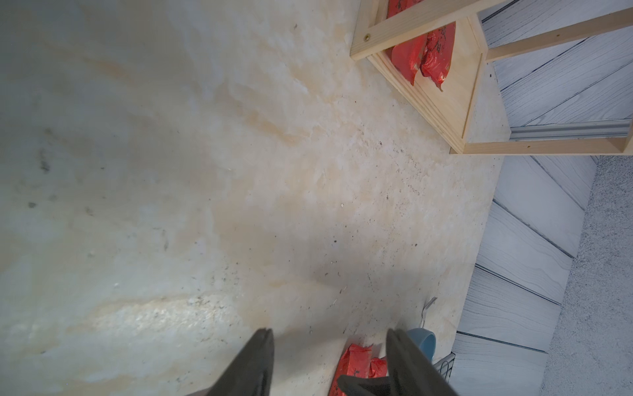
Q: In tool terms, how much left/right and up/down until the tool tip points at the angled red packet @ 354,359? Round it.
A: right: 0.04m, down: 0.22m
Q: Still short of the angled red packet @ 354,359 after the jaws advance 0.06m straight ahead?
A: yes
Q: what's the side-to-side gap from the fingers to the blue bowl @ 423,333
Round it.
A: right: 0.18m
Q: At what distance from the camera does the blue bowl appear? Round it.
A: 0.41m
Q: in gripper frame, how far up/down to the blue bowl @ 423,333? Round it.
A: down: 0.29m
